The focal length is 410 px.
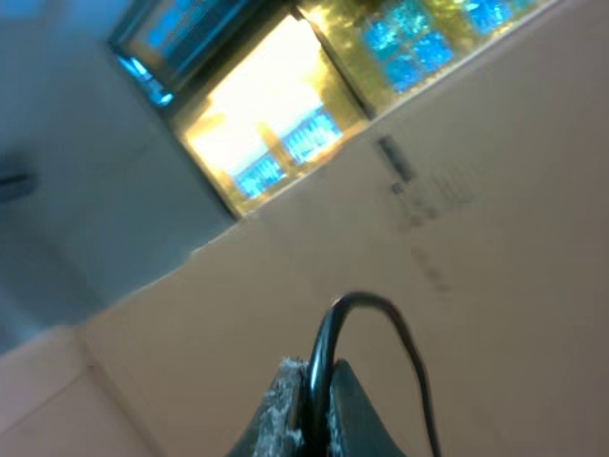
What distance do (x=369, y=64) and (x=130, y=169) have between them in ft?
6.25

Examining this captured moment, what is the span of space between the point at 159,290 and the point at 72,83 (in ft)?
9.33

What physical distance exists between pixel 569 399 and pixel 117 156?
10.575ft

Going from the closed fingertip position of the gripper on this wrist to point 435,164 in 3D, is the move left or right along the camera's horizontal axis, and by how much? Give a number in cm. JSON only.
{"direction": "right", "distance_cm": 16.2}

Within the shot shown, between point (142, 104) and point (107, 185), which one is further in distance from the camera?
point (107, 185)

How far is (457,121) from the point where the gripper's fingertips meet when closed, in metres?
0.47

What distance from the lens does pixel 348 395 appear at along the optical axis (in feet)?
0.24

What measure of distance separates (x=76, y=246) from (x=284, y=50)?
2315 millimetres

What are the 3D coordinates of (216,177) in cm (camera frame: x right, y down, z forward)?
(-64.4, -38.0, 308.1)

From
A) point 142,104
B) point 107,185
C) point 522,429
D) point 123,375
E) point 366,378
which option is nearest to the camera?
point 522,429

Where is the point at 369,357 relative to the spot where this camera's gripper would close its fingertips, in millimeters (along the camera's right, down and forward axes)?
(102, 174, 570)

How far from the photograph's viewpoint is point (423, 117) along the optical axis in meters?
0.51

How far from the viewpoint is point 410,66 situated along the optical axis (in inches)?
92.75

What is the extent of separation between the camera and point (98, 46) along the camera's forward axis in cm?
293.9

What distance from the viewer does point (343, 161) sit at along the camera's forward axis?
0.57 meters

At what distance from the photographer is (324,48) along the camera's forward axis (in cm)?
251.3

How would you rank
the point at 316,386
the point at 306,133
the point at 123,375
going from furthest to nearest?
the point at 306,133 > the point at 123,375 > the point at 316,386

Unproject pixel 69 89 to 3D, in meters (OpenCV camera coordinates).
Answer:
(-1.694, -1.004, 3.048)

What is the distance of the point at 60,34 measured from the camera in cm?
290.3

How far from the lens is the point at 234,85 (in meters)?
2.82

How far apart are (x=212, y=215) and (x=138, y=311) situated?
218.9 cm

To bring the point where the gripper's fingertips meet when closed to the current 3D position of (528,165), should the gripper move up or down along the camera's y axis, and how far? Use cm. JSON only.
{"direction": "up", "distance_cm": 10.8}

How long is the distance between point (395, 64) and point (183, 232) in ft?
6.24

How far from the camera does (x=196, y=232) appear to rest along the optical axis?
121.97 inches

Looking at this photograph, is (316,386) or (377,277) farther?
(377,277)

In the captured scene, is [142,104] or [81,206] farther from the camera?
[81,206]

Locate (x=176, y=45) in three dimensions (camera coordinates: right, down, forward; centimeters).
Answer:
(-86.7, -125.4, 285.0)
